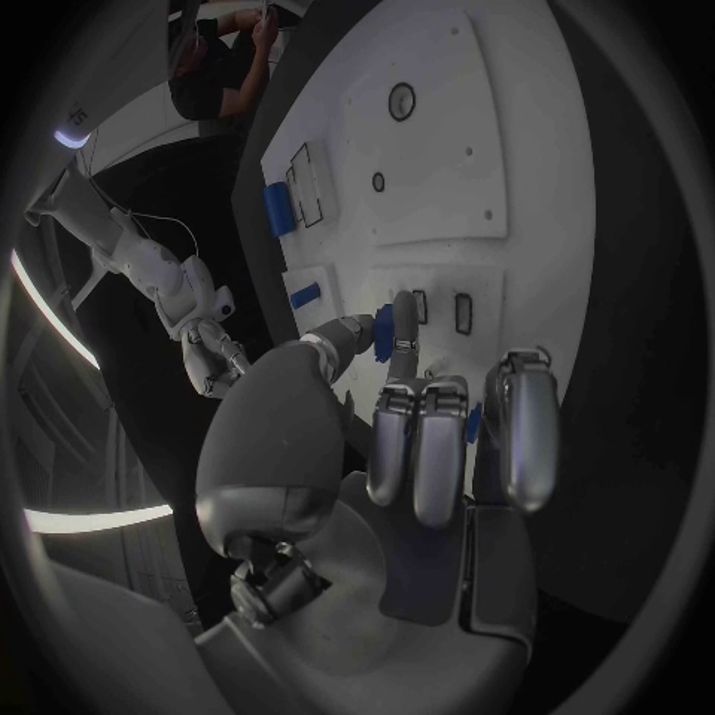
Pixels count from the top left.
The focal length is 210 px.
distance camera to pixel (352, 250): 202 millimeters
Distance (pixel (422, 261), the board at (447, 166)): 61 millimeters
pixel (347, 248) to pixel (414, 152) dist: 113 millimeters
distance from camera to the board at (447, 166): 93 millimeters
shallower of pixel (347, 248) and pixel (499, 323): pixel (499, 323)
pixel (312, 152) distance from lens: 157 millimeters
